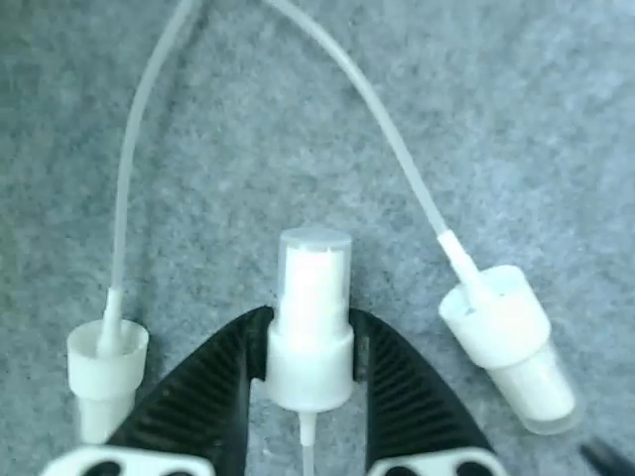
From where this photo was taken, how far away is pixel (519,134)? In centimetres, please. 11.3 cm
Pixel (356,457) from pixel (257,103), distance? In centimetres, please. 11.5 cm
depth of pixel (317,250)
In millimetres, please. 99 mm
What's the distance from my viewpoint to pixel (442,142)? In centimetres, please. 11.7 cm
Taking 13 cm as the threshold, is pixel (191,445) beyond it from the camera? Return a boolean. false
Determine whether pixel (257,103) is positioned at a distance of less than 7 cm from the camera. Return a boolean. false
